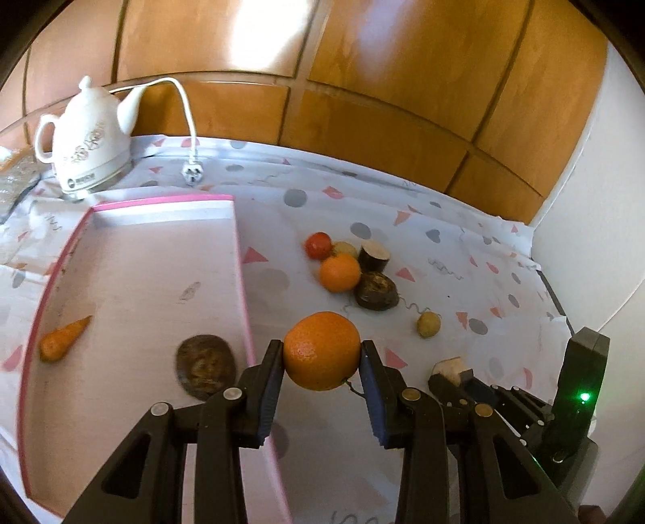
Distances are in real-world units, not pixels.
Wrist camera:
What's the as-the-crow-flies distance from the spot at pixel column 460, row 167 to the spot at pixel column 352, row 106? A rough figure will do. Don't use digits.
Answer: twenty-eight centimetres
Find the distance between the dark oval slice seen at column 205, row 364 and the camera. A rough figure will do. Don't use digits.
Answer: thirteen centimetres
If I'm looking through this camera, how far away is the red tomato seen at column 318, row 245? A rough figure will do. Don't use digits.
Answer: twenty-five centimetres
Camera distance of the spot at pixel column 460, row 167? A rough figure will do. Don't use digits.
Answer: forty-five centimetres
